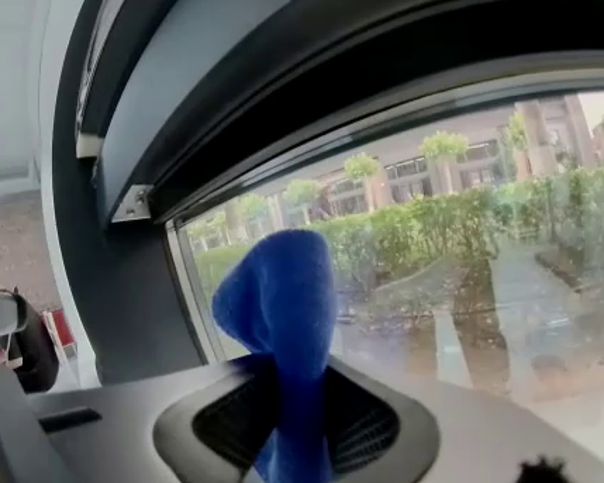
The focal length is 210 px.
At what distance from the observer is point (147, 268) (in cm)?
20.7

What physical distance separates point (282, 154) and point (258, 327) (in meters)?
0.100

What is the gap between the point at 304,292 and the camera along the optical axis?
95 millimetres

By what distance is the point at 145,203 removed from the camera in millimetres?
203

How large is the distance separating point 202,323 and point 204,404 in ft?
0.738

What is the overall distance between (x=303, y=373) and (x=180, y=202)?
6.50 inches

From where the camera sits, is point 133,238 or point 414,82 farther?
point 133,238

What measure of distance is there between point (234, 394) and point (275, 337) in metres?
0.031

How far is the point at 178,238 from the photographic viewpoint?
9.50 inches

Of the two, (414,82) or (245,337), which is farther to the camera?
(245,337)

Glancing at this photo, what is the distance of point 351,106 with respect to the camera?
83 millimetres

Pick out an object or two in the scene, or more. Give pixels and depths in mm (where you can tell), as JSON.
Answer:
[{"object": "pane", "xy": [527, 266]}, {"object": "cloth", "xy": [280, 296], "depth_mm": 95}]

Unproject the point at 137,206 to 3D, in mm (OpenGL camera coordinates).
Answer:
(-179, 39, -196)

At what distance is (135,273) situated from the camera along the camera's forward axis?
0.195m

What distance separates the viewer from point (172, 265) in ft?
0.759

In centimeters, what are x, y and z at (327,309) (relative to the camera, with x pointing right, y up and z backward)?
(1.2, -3.1, -9.4)

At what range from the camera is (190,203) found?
179 millimetres

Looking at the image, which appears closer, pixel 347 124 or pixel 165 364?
pixel 347 124
